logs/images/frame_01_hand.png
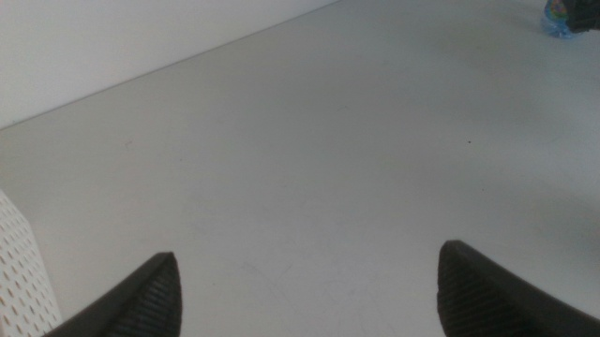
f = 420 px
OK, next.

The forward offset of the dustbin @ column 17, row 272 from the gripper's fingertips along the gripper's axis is 20.8 cm.
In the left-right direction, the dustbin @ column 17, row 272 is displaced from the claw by 24.5 cm left.
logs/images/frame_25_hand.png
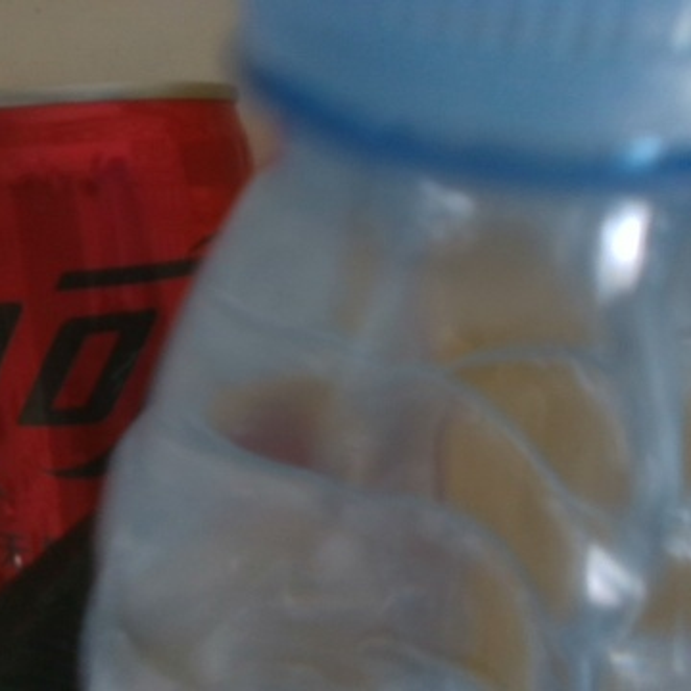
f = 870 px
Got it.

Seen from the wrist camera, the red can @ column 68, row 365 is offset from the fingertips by 5.9 cm left.
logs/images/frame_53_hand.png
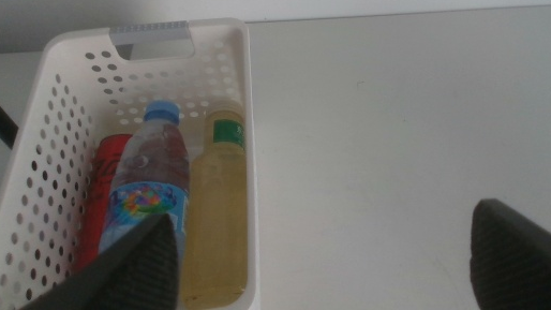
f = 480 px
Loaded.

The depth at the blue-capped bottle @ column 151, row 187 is 38.2 cm.
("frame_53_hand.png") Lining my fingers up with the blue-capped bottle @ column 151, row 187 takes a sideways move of 13.1 cm left.
